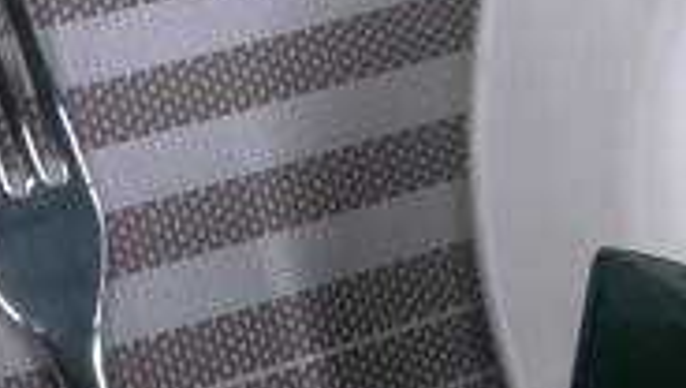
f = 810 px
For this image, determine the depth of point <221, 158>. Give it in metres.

0.146 m.

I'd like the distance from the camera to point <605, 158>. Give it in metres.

0.141 m.

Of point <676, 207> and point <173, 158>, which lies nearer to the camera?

Point <173, 158>.

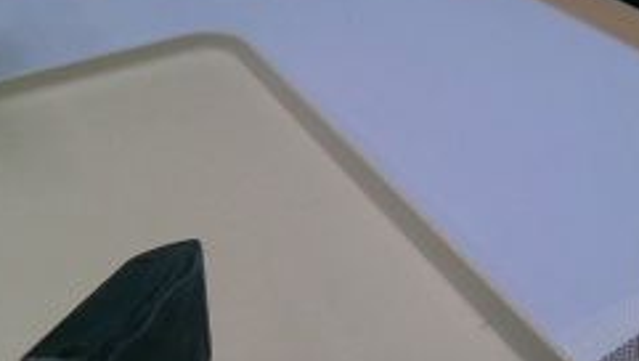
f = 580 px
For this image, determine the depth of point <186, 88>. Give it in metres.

0.368 m.

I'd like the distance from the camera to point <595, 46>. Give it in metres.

0.406 m.

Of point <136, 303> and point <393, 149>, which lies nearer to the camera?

Point <136, 303>.

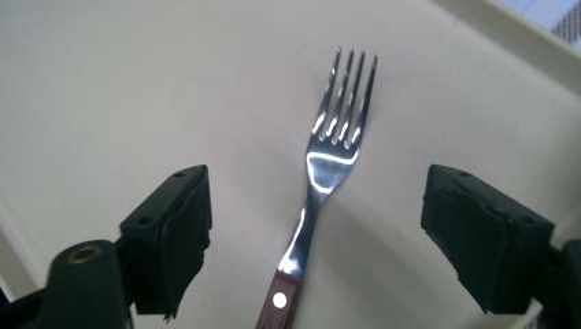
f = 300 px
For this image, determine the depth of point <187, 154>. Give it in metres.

0.164 m.

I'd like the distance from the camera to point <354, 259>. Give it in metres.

0.139 m.

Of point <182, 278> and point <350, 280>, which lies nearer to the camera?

Point <182, 278>.

